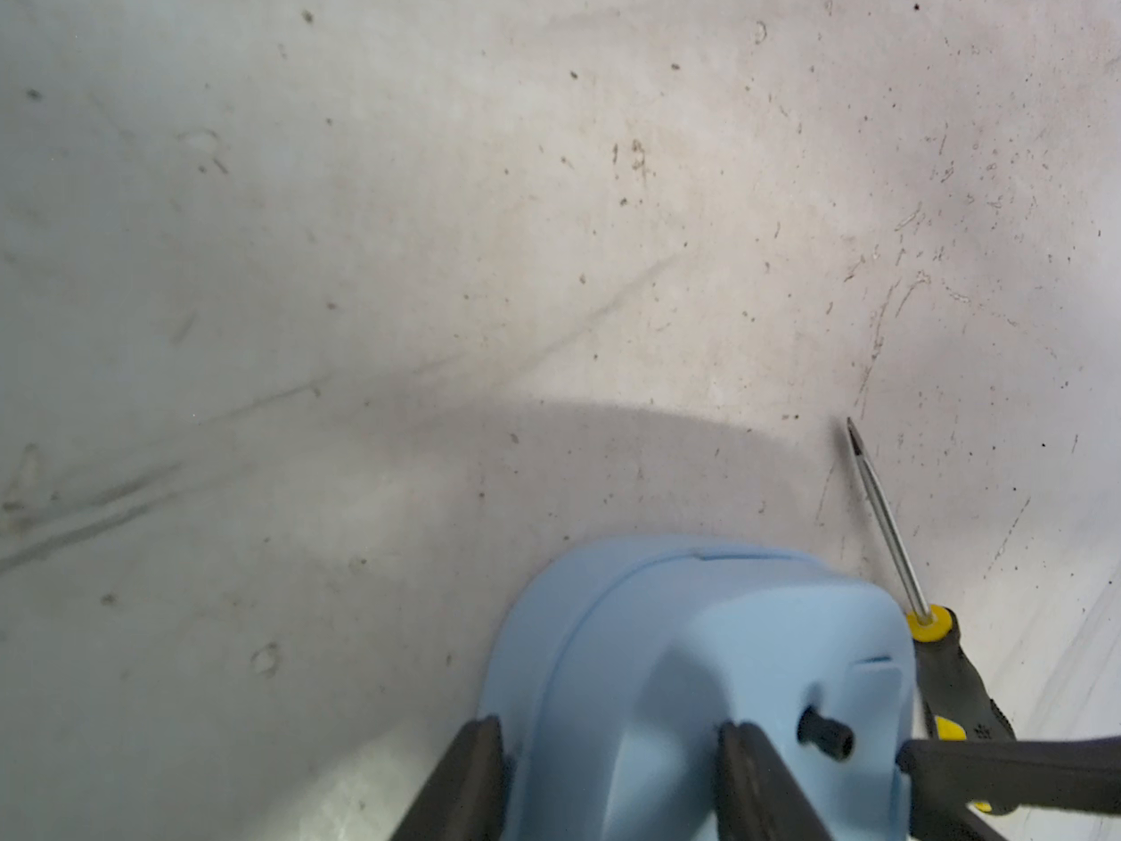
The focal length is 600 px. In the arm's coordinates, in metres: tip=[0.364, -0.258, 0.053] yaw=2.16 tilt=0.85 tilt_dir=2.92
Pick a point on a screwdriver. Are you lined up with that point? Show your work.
Screwdriver: at (961, 716)
Going straight down, the gripper lands at: (618, 758)
Error right in the image ≈ 0.159 m
Error up in the image ≈ -0.037 m (as if seen from straight overhead; perspective puts the point's pixel above the landing spot)
Image right, in the arm's axes = (cos(yaw), sin(yaw)) = (cos(2.16), sin(2.16)) = (-0.556, 0.831)
Image up, in the arm's axes = (-sin(yaw), cos(yaw)) = (-0.831, -0.556)
Move = error right × image right + error up × image up = 0.159 × (-0.556, 0.831) + (-0.037) × (-0.831, -0.556) = (-0.058, 0.153) m
Target = tip + move = (0.364, -0.258) + (-0.058, 0.153) = (0.306, -0.105) m
Length of the move = √((-0.058)² + 0.153²) = 0.164 m
Lined up (within 0.02 m)? 0.164 ≥ 0.02, so no
